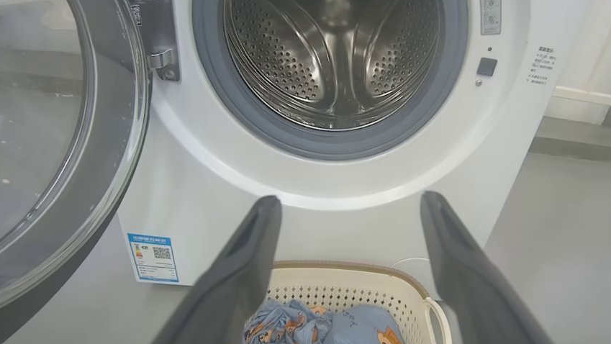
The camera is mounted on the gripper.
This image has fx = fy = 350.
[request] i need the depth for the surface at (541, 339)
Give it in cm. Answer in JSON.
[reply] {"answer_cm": 6.1}
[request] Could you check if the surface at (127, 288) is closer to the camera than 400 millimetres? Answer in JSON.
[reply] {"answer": false}
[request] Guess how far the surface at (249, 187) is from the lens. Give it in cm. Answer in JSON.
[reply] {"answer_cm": 52.4}
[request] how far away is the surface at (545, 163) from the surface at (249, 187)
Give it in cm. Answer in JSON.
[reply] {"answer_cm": 110.3}
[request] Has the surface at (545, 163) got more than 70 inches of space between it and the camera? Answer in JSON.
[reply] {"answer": false}
